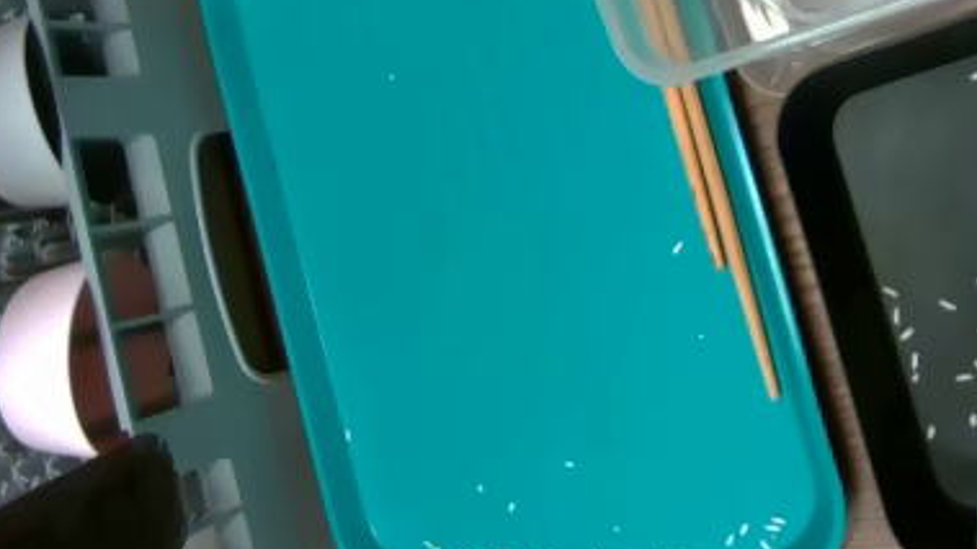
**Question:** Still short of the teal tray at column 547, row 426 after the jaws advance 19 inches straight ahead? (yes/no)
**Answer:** no

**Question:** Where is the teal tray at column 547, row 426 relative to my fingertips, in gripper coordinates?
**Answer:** In the end effector's own frame, reaching the teal tray at column 547, row 426 takes a move of 1.7 centimeters to the left, 21.4 centimeters down and 25.5 centimeters forward.

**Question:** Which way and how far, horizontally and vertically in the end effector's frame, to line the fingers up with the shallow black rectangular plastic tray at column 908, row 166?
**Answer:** To center the shallow black rectangular plastic tray at column 908, row 166 on the tool axis, the gripper moves 12.5 centimeters to the right and 5.8 centimeters down.

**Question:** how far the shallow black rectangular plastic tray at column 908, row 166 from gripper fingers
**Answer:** Around 26.1 centimeters to the shallow black rectangular plastic tray at column 908, row 166.

